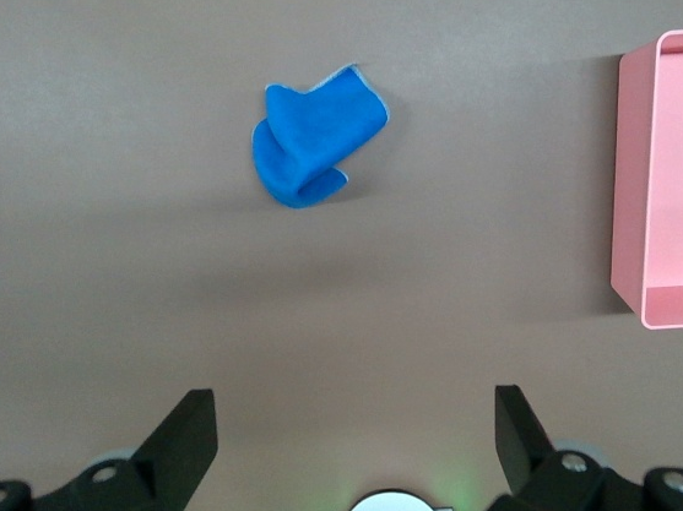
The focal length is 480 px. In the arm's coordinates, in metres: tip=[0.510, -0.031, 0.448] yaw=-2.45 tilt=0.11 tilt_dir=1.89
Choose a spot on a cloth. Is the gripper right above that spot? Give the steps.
Cloth: pixel (310, 148)
Spot straight below the gripper: (390, 192)
Offset right in the picture ≈ -0.086 m
Offset up in the picture ≈ 0.061 m
Picture right, in the arm's axes = (cos(yaw), sin(yaw)) = (cos(-2.45), sin(-2.45)) = (-0.770, -0.638)
Picture up, in the arm's axes = (-sin(yaw), cos(yaw)) = (0.638, -0.770)
Move = offset right · picture right + offset up · picture up = -0.086 · (-0.770, -0.638) + 0.061 · (0.638, -0.770) = (0.105, 0.008) m
New position = tip + move = (0.510, -0.031) + (0.105, 0.008) = (0.615, -0.023) m
Distance to move = √(0.105² + 0.008²) = 0.105 m
Lined up (within 0.02 m)? 0.105 ≥ 0.02, so no
